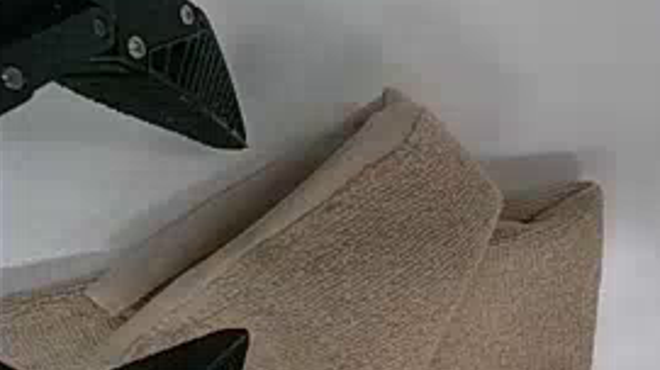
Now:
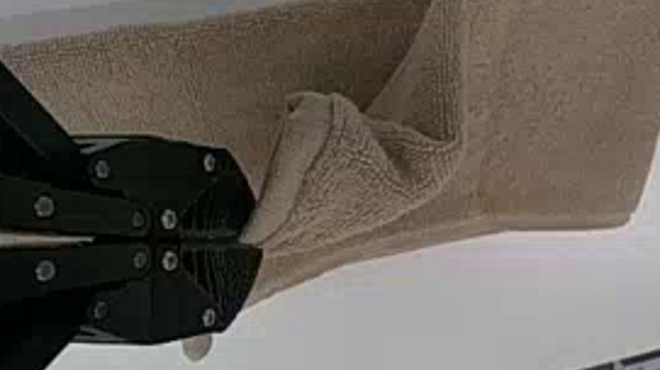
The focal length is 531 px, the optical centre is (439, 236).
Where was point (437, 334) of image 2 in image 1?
out of view
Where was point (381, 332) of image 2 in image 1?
out of view
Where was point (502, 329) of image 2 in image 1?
out of view
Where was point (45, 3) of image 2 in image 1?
out of view
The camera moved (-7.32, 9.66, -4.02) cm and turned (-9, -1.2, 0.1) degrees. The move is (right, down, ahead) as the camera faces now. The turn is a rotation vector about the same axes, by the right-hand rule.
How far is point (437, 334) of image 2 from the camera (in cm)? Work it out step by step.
Match in image 1: out of view, so can't triangulate
Estimated depth ≈ 43.4 cm
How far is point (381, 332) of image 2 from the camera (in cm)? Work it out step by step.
Match in image 1: out of view, so can't triangulate
Estimated depth ≈ 41.5 cm
